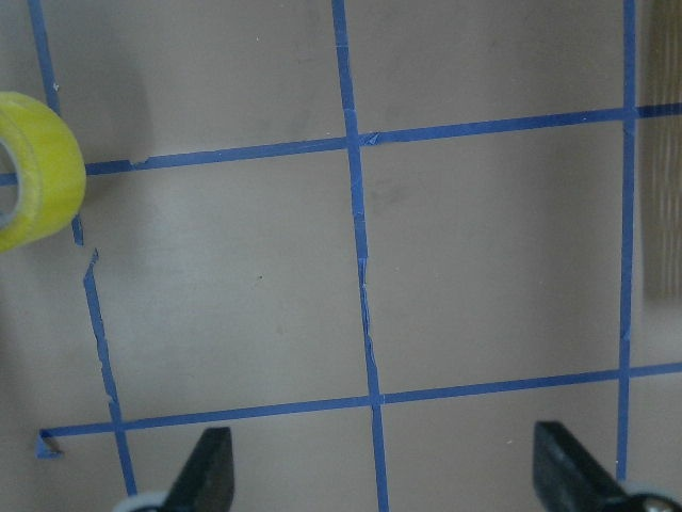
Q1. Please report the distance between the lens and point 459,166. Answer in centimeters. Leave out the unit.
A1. 42.7

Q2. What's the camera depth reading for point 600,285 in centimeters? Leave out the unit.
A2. 45.1

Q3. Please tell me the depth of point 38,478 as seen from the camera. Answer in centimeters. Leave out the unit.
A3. 47.7

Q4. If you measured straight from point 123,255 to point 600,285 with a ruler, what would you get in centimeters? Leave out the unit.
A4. 43.1

